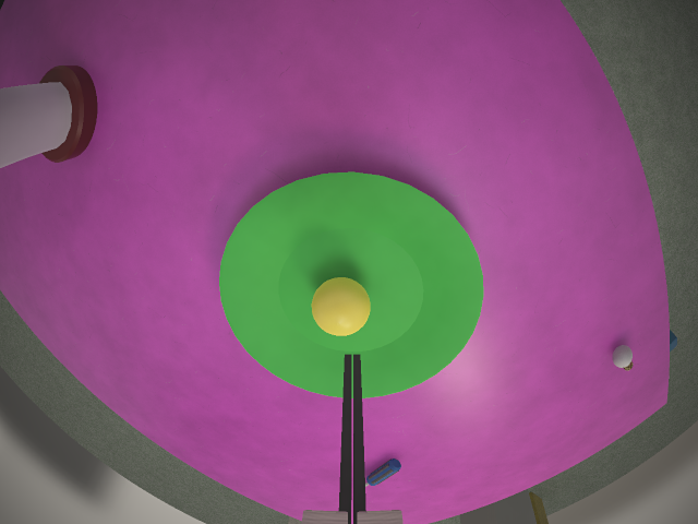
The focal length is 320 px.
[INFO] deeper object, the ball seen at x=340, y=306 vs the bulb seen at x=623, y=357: the bulb
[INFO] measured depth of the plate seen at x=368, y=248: 9.2 inches
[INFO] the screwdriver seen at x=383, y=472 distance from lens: 14.3 inches
